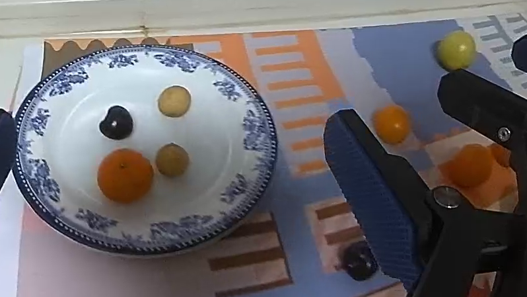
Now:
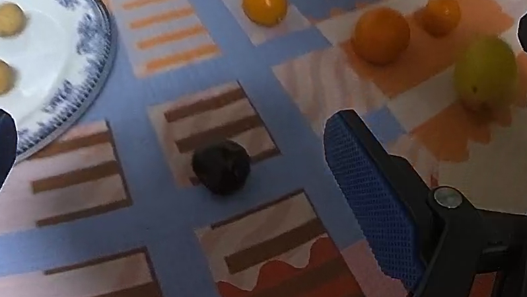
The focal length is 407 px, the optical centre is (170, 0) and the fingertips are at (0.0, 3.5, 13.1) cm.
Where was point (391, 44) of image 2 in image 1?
[478, 174]
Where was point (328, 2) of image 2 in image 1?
[434, 126]
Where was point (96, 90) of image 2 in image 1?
[267, 187]
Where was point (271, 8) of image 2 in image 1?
[398, 131]
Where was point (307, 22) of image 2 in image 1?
[418, 143]
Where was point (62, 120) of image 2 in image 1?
[243, 213]
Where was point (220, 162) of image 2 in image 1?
[358, 256]
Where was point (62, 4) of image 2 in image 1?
[224, 94]
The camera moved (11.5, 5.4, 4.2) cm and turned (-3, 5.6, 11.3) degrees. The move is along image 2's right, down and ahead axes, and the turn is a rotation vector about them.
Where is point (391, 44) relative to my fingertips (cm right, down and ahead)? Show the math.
In image 1: (478, 174)
Lens distortion: too large to triangulate
Depth ≈ 23.8 cm
Right of the camera ≈ 14.6 cm
Down from the camera ≈ 2.9 cm
From the fingertips = (right, down, depth) - fingertips = (14.6, 2.9, 23.8) - (0.0, 3.5, 13.1) = (14.6, -0.6, 10.7) cm
Between the fingers? no
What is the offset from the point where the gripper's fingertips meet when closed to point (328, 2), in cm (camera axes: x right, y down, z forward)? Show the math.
In image 1: (434, 126)
Lens distortion: too large to triangulate
Depth ≈ 31.4 cm
Right of the camera ≈ 12.9 cm
Down from the camera ≈ 0.1 cm
From the fingertips = (right, down, depth) - fingertips = (12.9, 0.1, 31.4) - (0.0, 3.5, 13.1) = (12.9, -3.4, 18.3) cm
Between the fingers? no
